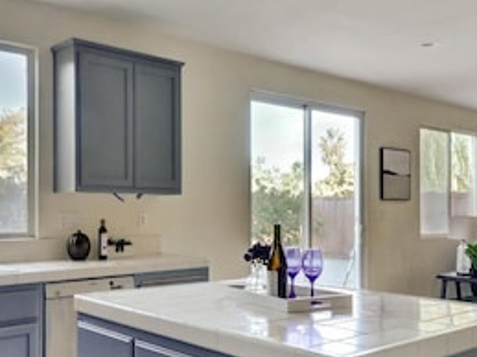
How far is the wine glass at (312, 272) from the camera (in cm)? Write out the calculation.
Opposite edges: (312, 247), (312, 296)
Actual span ≈ 17.5 cm
Span in the image = 296 - 247 = 49 px
Focal length ≈ 580 px
Distance from the camera = focal length · actual span / span in the image = 580 · 17.5 / 49 = 207.1 cm
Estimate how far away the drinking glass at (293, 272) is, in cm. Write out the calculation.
Opposite edges: (292, 246), (295, 297)
Actual span ≈ 18.4 cm
Span in the image = √((295 - 292)² + (297 - 246)²) = 51 px
Distance from the camera = focal length · actual span / span in the image = 580 · 18.4 / 51 = 209.3 cm
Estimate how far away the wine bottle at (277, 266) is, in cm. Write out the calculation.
Opposite edges: (275, 223), (279, 297)
Actual span ≈ 27.0 cm
Span in the image = √((279 - 275)² + (297 - 223)²) = 74 px
Distance from the camera = focal length · actual span / span in the image = 580 · 27.0 / 74 = 211.6 cm
